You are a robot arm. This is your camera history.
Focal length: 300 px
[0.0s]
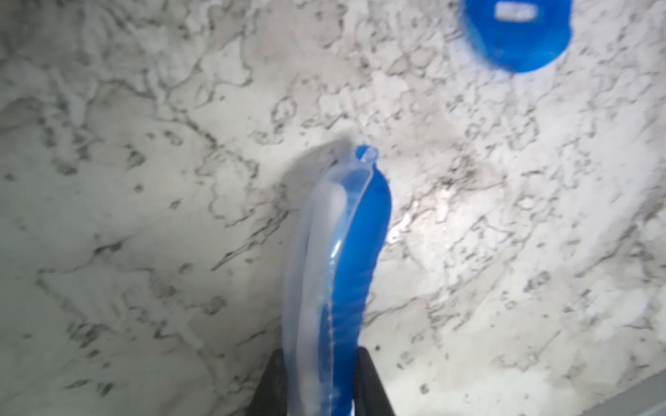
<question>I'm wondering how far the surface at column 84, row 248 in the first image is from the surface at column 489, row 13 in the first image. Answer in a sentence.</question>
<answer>The distance separating the surface at column 489, row 13 in the first image and the surface at column 84, row 248 in the first image is roughly 109mm.</answer>
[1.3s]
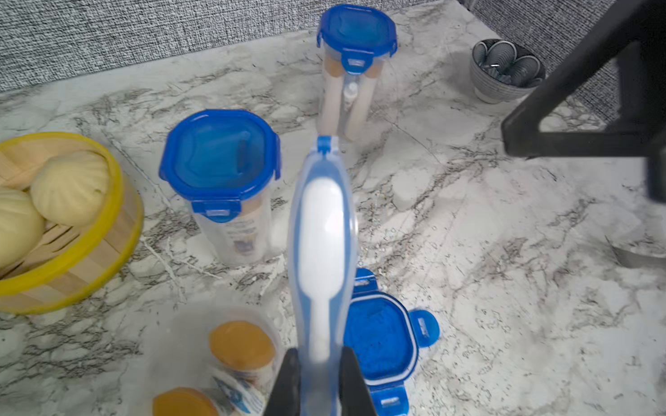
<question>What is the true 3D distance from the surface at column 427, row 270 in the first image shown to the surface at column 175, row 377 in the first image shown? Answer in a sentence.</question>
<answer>The surface at column 175, row 377 in the first image shown lies at a distance from the surface at column 427, row 270 in the first image shown of about 75mm.</answer>
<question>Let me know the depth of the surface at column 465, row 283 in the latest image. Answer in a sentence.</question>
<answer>From where the picture was taken, the surface at column 465, row 283 in the latest image is about 352mm away.</answer>
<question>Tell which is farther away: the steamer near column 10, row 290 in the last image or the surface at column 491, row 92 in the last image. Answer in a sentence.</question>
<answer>Of the steamer near column 10, row 290 in the last image and the surface at column 491, row 92 in the last image, the more distant from the viewpoint is the surface at column 491, row 92 in the last image.</answer>
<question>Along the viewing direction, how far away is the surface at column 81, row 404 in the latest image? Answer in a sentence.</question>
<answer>From the look of it, the surface at column 81, row 404 in the latest image is 245mm from the camera.</answer>
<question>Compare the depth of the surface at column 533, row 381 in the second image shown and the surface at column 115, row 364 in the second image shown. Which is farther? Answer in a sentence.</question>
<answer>Comparing the surface at column 115, row 364 in the second image shown and the surface at column 533, row 381 in the second image shown, the more distant object is the surface at column 533, row 381 in the second image shown.</answer>
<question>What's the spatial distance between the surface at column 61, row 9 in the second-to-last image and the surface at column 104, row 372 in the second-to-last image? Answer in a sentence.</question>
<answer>A straight line from the surface at column 61, row 9 in the second-to-last image to the surface at column 104, row 372 in the second-to-last image would be 77mm long.</answer>
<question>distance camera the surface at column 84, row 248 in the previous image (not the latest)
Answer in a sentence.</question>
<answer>The surface at column 84, row 248 in the previous image (not the latest) lies at roughly 65mm from the camera.</answer>
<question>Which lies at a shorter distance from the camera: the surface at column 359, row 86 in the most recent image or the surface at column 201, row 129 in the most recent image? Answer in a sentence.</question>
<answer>Comparing how far the surface at column 359, row 86 in the most recent image and the surface at column 201, row 129 in the most recent image are from the camera, the nearer is the surface at column 201, row 129 in the most recent image.</answer>
